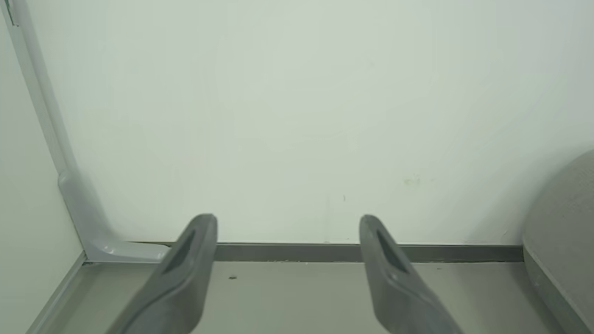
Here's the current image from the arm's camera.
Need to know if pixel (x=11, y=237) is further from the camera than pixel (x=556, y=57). No.
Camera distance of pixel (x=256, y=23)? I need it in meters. 0.53
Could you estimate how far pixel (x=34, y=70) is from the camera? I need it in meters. 0.52
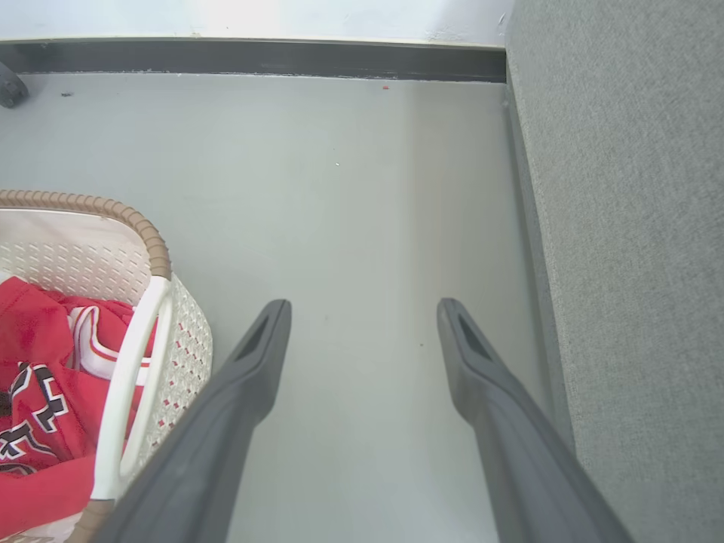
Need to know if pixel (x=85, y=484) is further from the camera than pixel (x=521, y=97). No.
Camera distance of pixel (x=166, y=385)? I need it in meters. 0.23
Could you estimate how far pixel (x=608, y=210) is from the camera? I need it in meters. 0.19
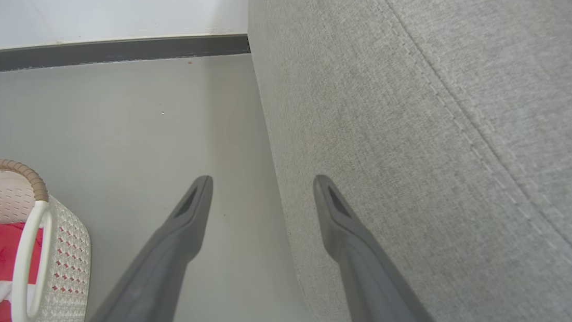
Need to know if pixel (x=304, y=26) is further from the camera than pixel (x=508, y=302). Yes.
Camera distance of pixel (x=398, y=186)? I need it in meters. 0.12
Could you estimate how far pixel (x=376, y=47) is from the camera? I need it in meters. 0.14
